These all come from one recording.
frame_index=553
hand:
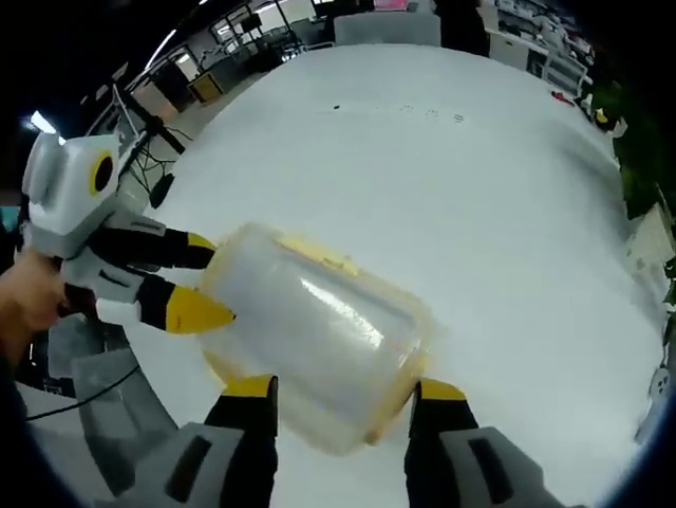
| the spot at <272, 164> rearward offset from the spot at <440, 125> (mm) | 56 |
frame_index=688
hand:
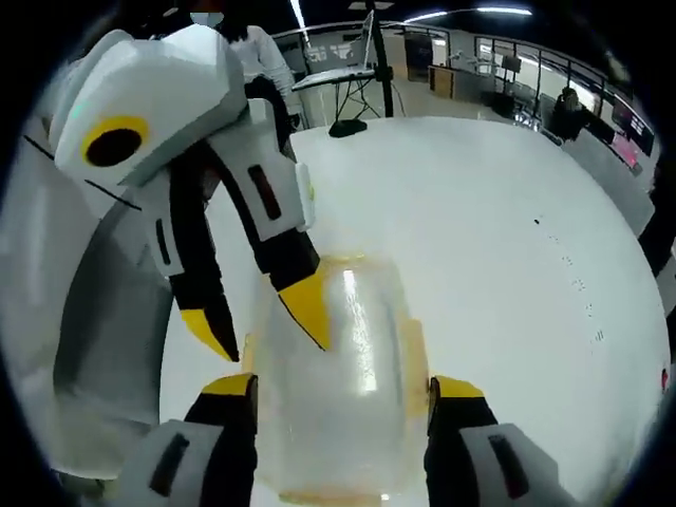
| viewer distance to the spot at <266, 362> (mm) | 210 |
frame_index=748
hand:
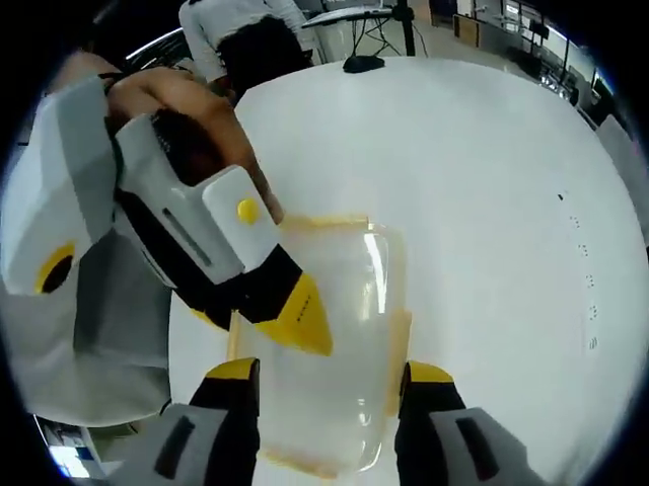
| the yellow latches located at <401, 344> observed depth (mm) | 174 |
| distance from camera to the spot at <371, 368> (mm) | 174 |
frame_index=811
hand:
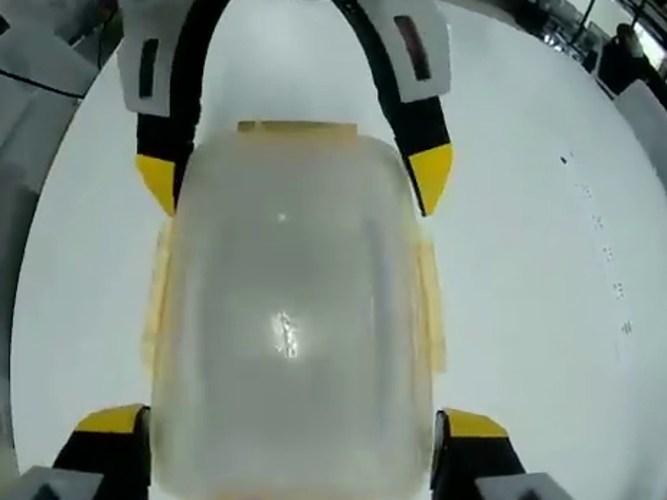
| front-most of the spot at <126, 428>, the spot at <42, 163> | spot at <126, 428> |
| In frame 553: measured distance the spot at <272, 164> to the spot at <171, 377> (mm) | 362 |
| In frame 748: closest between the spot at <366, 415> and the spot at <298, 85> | spot at <366, 415> |
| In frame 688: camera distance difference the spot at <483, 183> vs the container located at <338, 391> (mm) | 135 |
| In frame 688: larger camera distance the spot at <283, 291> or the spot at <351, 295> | spot at <351, 295> |
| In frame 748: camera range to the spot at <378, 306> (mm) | 191 |
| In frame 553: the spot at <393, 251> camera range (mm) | 208 |
